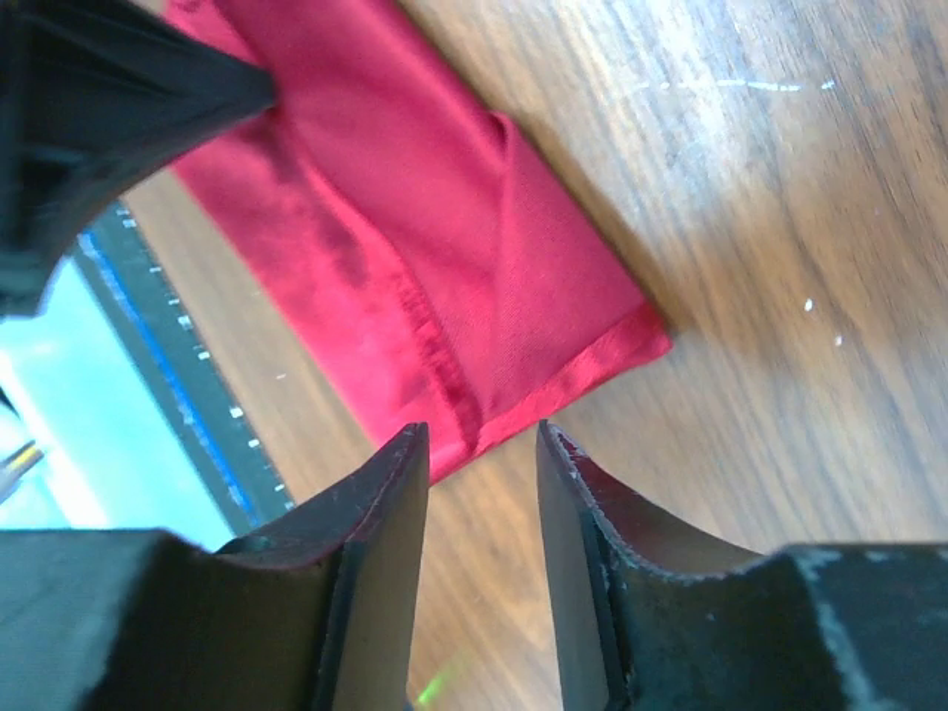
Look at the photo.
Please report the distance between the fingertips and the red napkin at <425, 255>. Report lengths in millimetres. 92 millimetres from the fingertips.
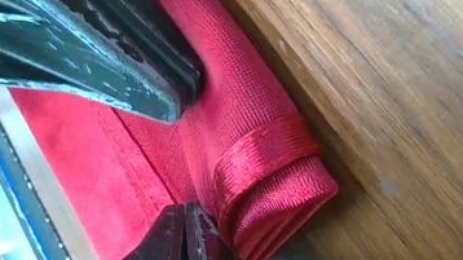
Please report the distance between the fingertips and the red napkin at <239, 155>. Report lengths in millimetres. 55 millimetres from the fingertips.
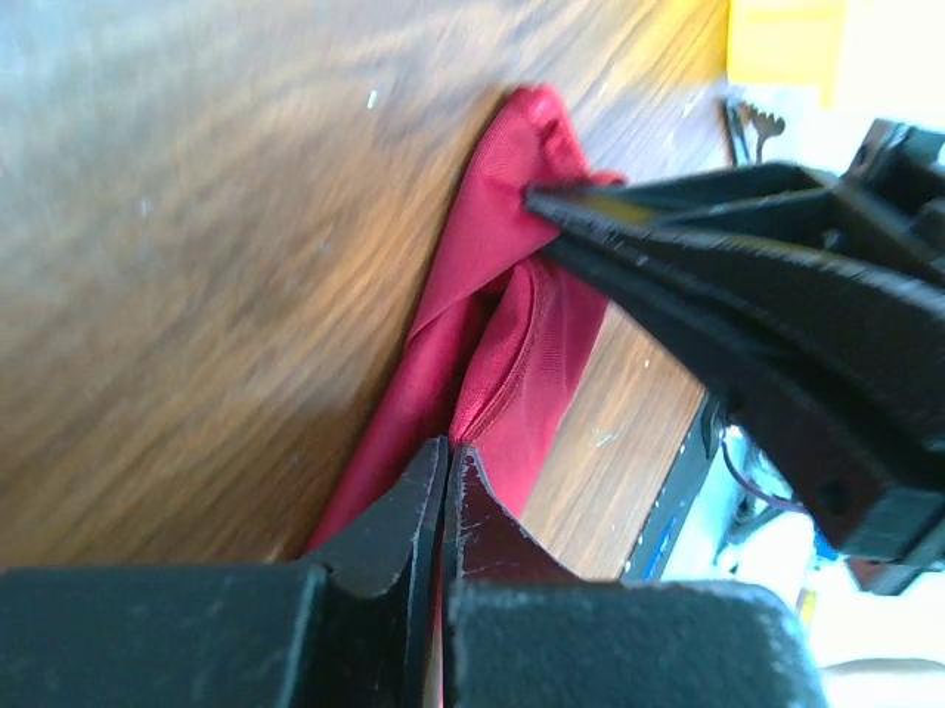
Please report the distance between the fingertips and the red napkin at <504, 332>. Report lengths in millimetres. 38 millimetres from the fingertips.
